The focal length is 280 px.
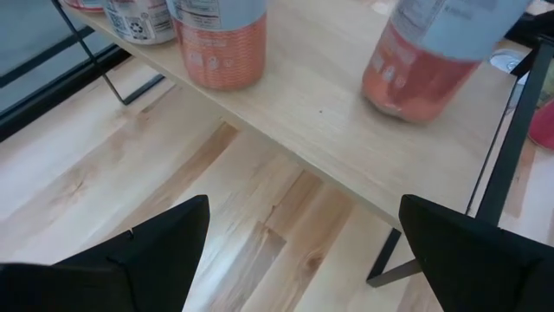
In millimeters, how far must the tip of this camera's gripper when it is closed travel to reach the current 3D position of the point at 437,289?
51

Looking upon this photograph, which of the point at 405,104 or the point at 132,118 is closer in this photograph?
the point at 405,104

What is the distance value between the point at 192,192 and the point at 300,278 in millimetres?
156

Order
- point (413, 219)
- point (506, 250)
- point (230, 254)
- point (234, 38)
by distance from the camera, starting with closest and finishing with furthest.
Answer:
1. point (506, 250)
2. point (413, 219)
3. point (234, 38)
4. point (230, 254)

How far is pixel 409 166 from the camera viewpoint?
199 mm

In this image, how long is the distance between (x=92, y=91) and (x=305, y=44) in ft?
1.052

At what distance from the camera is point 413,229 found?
3.84 inches

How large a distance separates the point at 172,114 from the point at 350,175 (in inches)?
11.16

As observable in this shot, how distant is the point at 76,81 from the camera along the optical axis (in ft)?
1.269

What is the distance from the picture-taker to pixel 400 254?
328 mm

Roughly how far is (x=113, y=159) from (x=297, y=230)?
24.0cm

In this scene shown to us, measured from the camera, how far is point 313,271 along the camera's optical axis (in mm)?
302

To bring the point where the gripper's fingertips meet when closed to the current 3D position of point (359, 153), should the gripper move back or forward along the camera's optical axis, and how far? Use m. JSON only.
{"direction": "forward", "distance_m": 0.091}

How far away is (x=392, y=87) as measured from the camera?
20.0cm

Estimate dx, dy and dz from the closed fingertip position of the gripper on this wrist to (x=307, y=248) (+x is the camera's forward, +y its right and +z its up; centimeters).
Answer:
(20.4, 2.1, -8.4)

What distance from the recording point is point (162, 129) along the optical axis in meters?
0.370

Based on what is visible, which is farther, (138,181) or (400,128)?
(138,181)

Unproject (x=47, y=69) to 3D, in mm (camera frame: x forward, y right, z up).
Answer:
(394, -330, 122)

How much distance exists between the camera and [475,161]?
20.5 cm

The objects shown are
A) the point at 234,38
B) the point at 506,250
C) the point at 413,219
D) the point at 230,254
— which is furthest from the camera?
the point at 230,254

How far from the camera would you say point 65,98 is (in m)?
0.382

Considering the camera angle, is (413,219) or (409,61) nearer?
(413,219)

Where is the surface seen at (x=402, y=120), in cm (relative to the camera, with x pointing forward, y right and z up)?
(21.9, 9.7, 2.8)

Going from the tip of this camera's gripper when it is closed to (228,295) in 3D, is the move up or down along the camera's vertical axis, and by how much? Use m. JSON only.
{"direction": "down", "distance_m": 0.121}

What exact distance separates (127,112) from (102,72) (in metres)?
0.063

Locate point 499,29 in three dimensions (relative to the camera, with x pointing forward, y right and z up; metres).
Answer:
(0.156, 0.124, 0.071)

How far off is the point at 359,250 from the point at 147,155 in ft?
0.919
